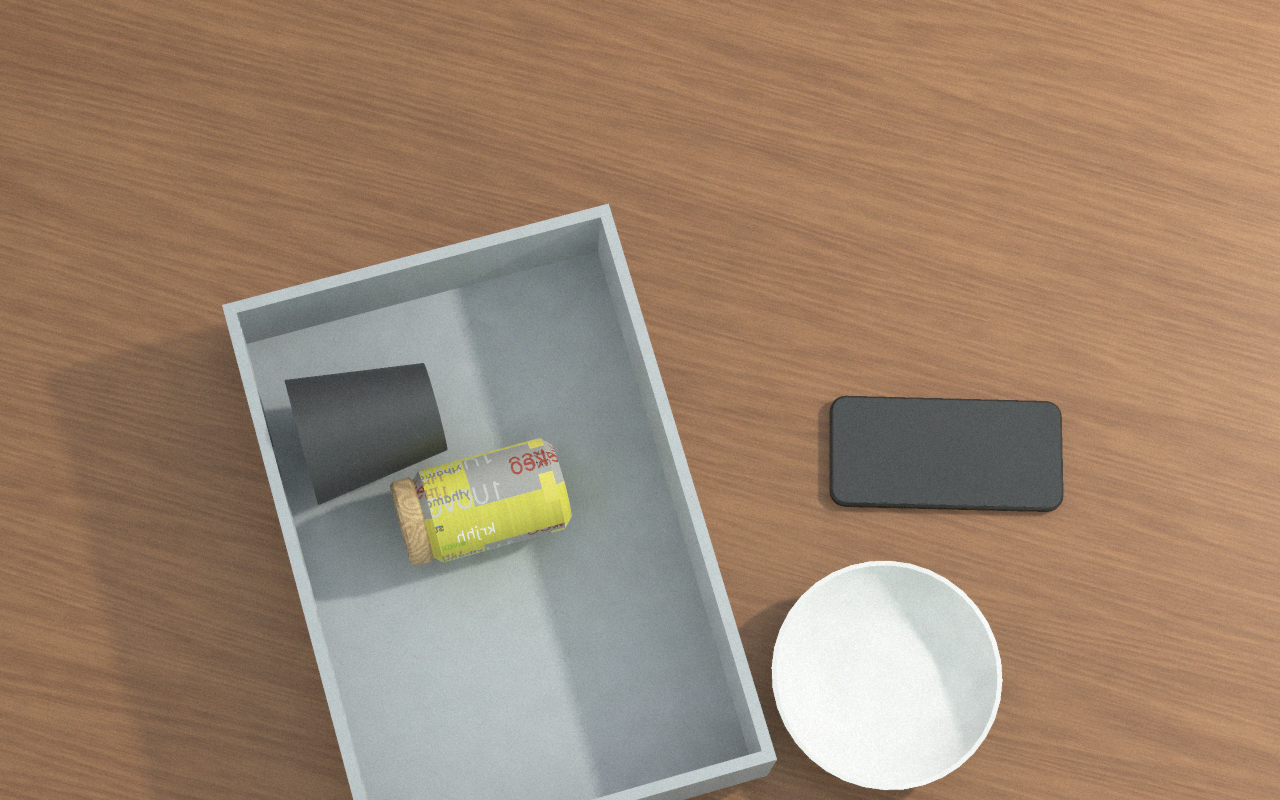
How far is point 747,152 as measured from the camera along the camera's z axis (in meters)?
1.99

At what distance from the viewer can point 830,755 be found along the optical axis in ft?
6.13

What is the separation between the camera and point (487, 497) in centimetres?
185.8

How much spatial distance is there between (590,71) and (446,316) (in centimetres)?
20.3

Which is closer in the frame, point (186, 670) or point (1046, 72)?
point (186, 670)

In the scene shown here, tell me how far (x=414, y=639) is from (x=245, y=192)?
0.33m

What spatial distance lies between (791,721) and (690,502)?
15.7 cm

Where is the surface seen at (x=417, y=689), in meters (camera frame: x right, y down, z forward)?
(-0.145, 0.188, 1.885)

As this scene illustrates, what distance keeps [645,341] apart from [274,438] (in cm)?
25.9

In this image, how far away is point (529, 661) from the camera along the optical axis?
1.89m

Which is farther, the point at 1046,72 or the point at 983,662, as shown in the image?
the point at 1046,72

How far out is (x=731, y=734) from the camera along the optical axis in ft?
6.19

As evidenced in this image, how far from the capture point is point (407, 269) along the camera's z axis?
1.89m

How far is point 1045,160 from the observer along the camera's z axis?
2.00 metres

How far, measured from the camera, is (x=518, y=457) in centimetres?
187.0

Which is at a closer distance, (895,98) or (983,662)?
(983,662)

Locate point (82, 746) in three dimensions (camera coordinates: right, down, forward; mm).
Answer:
(-360, 223, 1870)
